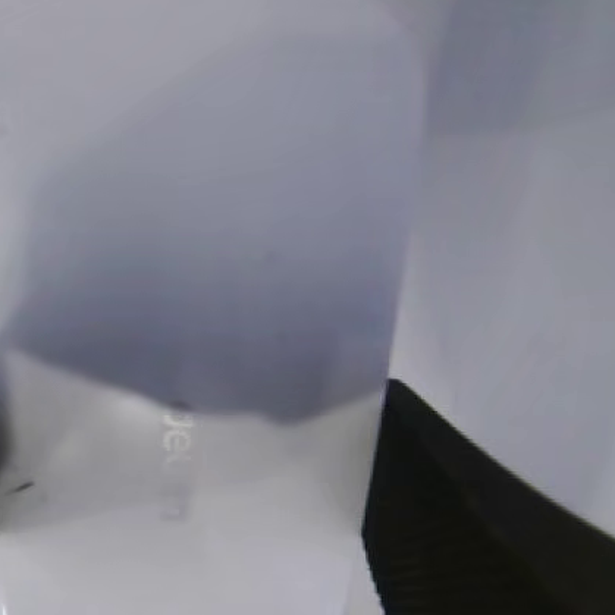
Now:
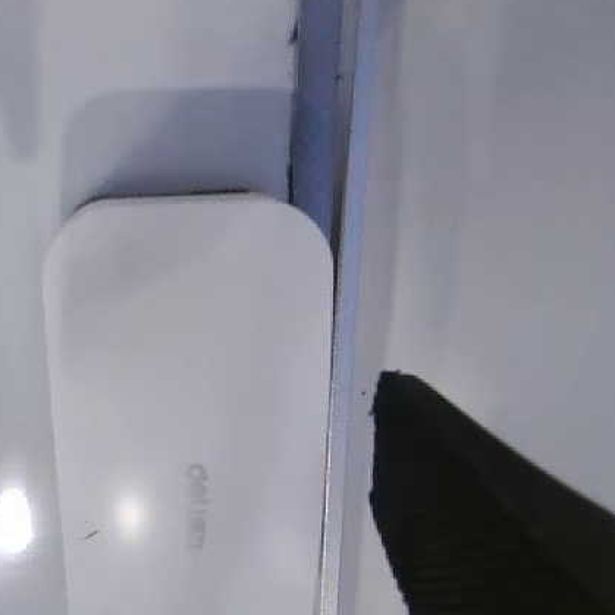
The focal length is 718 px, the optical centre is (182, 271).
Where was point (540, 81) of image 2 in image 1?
[464, 61]
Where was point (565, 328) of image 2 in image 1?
[501, 260]
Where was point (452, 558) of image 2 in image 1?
on the gripper
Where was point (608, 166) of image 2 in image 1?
[523, 128]
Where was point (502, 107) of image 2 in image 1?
[436, 80]
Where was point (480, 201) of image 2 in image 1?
[424, 153]
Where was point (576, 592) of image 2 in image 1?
on the gripper
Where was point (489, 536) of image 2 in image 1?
on the gripper
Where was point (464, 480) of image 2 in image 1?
on the gripper
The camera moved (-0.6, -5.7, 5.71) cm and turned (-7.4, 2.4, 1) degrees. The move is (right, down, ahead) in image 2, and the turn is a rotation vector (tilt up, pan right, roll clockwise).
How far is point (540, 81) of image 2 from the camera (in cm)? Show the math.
In image 1: (464, 61)
Lens distortion: small
Without the rotation = (464, 61) rotated by (7.4, -2.4, -1) degrees = (438, -45)
Parallax in y = -45 - 81 = -126 px
Pixels from centre = -45 - 271 = -316 px
Depth = (focal length * move down - pixels from centre * move ahead) / parallax = (718 * (-5.7) - (-316) * 5.71) / (-126) = (-4092.6 - (-1804.36)) / (-126) = -2288.24 / (-126) = 18.2 cm
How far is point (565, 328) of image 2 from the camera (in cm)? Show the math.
In image 1: (501, 260)
Lens distortion: small
Without the rotation = (501, 260) rotated by (7.4, -2.4, -1) degrees = (468, 162)
Parallax in y = 162 - 328 = -166 px
Pixels from centre = 162 - 271 = -109 px
Depth = (focal length * move down - pixels from centre * move ahead) / parallax = (718 * (-5.7) - (-109) * 5.71) / (-166) = (-4092.6 - (-622.39)) / (-166) = -3470.21 / (-166) = 20.9 cm
